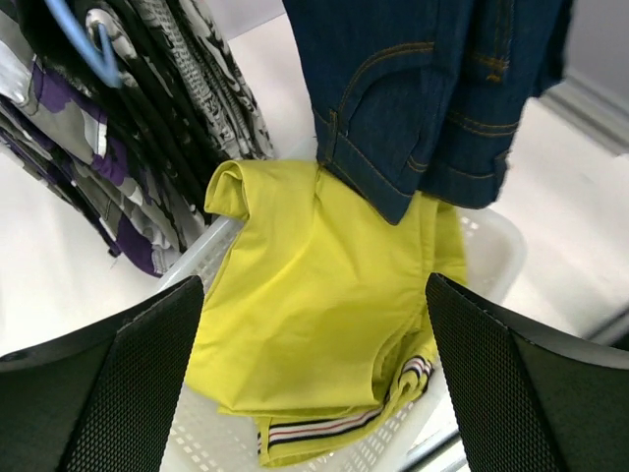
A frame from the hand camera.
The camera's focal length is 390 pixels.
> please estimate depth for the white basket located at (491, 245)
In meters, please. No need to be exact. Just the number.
0.37
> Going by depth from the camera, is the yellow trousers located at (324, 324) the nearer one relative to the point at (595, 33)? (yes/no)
Yes.
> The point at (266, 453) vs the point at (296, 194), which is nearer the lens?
point at (266, 453)
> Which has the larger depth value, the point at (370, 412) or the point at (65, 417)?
point at (370, 412)
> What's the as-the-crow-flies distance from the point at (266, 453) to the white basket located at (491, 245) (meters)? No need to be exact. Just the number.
0.28
